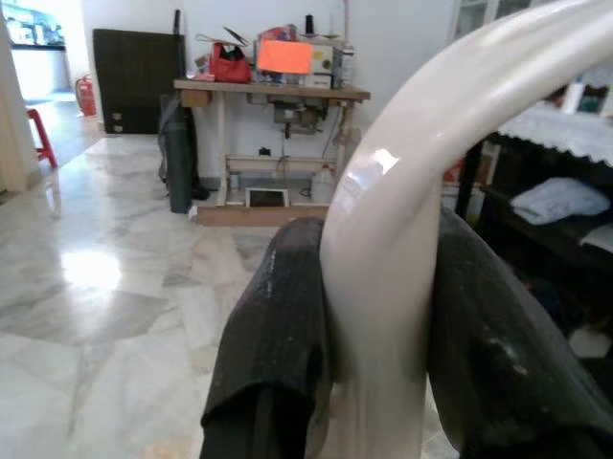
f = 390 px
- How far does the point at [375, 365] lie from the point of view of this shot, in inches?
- I'd estimate 2.8 inches.
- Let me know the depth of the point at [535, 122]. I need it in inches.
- I'd estimate 51.5 inches.
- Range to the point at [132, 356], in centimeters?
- I'd say 113.1 centimeters.
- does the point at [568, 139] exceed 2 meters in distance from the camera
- nope
